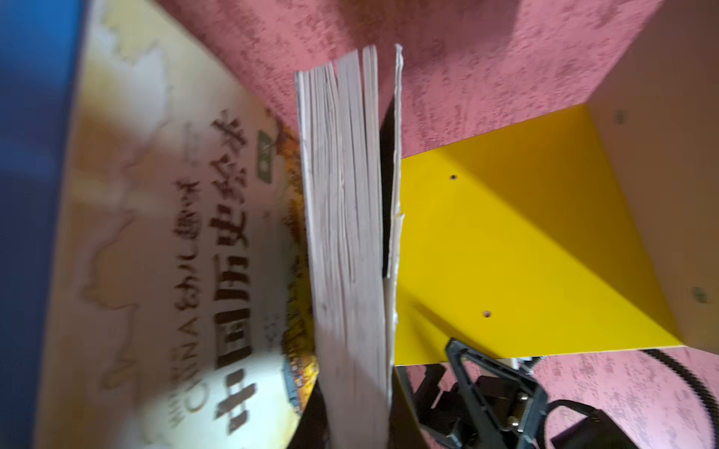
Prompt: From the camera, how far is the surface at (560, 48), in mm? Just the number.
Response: 297

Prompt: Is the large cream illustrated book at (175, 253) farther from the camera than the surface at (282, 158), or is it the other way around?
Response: surface at (282, 158)

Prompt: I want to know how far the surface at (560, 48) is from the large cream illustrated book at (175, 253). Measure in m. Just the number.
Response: 0.421

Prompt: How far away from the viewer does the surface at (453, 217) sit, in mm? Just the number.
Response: 256

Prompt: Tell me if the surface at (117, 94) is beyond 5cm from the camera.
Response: yes

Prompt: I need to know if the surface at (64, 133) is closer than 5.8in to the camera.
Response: yes

